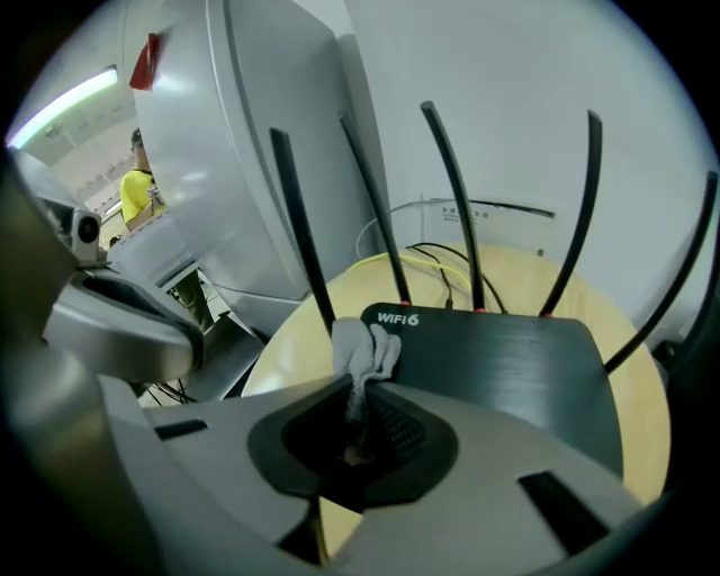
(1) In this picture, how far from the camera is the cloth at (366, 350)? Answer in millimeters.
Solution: Approximately 124 mm.
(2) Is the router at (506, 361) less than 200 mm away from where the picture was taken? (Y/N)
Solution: Y.
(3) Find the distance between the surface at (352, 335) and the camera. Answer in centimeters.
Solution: Approximately 13.5 cm.
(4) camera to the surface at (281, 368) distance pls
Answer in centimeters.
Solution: Approximately 19.3 cm.
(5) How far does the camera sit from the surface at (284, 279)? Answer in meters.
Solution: Approximately 0.321 m.
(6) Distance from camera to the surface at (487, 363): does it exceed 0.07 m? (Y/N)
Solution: Y.
